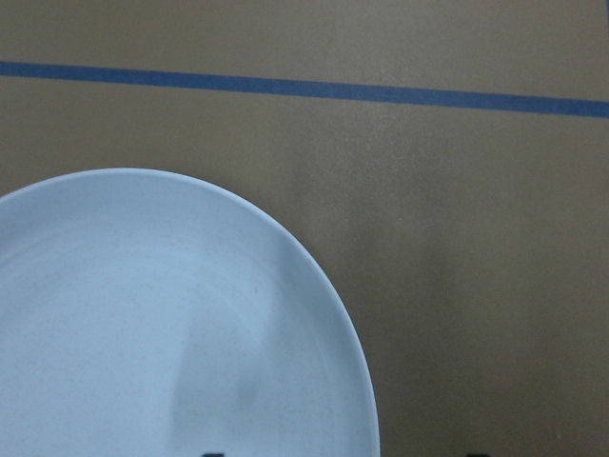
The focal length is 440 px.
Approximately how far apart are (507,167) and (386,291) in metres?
0.09

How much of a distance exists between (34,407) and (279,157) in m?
0.16

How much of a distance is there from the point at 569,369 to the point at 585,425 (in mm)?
22

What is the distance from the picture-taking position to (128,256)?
210 mm

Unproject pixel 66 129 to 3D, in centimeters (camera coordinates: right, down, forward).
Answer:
(-13.4, -5.4, 24.5)

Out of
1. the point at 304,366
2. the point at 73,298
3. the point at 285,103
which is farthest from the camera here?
the point at 285,103

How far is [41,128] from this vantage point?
0.25 m

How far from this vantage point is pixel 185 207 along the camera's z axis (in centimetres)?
20.5

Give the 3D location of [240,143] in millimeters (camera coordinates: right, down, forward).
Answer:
(-35, -45, 235)

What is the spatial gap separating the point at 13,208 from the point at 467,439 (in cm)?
22.5

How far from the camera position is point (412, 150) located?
0.745 feet

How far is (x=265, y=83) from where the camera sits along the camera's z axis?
24.7cm

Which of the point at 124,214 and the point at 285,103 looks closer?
the point at 124,214

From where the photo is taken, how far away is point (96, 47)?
10.35 inches

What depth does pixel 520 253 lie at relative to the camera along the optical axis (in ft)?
0.68

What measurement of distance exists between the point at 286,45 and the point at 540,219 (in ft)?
0.54

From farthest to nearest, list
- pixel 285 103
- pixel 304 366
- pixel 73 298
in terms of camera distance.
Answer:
pixel 285 103 > pixel 73 298 > pixel 304 366

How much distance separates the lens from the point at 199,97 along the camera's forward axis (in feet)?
0.81

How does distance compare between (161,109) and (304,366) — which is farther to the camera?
(161,109)

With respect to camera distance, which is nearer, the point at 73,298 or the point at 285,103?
the point at 73,298

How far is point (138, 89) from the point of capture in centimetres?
25.1

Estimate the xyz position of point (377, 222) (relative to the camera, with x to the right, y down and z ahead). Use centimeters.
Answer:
(3.5, -0.2, 21.6)

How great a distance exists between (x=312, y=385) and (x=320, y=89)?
0.506 feet
